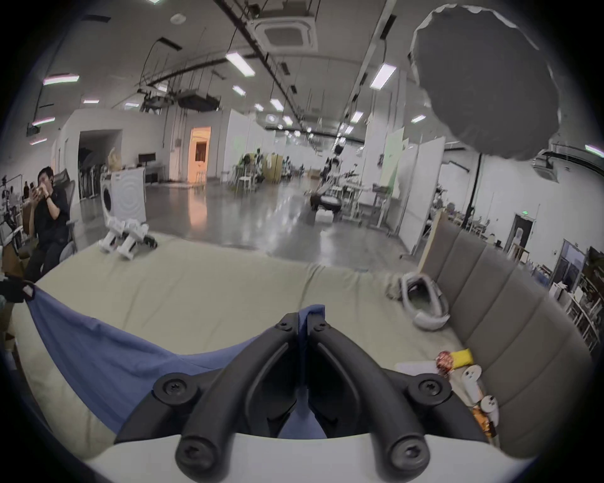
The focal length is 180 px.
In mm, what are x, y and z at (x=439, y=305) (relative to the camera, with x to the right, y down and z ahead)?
(515, 239, 514)

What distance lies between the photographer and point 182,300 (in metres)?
0.51

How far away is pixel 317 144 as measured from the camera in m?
6.31

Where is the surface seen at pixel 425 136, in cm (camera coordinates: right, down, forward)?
(454.8, -391.4, 481.9)

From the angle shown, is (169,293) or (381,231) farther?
(381,231)

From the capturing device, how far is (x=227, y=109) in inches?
210.57

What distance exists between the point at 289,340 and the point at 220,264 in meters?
0.76

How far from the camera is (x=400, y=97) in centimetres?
399.3

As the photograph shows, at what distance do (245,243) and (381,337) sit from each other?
76.88 inches

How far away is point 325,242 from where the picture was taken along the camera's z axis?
2.53 meters

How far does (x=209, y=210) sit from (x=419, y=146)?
4141 mm

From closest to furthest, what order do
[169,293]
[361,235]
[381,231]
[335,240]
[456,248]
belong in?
1. [169,293]
2. [456,248]
3. [335,240]
4. [361,235]
5. [381,231]

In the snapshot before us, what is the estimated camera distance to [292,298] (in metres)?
0.63

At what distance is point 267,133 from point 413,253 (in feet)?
22.73

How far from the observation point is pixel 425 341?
46.1cm

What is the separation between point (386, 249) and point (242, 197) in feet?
12.44

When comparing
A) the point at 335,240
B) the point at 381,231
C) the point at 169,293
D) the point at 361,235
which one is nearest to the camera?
the point at 169,293

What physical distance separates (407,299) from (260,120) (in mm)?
7888

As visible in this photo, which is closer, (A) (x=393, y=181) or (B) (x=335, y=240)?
(B) (x=335, y=240)

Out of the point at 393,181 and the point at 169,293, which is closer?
the point at 169,293

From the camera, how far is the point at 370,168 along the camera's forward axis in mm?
5086

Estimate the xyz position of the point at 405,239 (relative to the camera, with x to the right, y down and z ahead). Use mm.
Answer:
(1757, -49, 2715)

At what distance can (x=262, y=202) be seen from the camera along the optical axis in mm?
4328
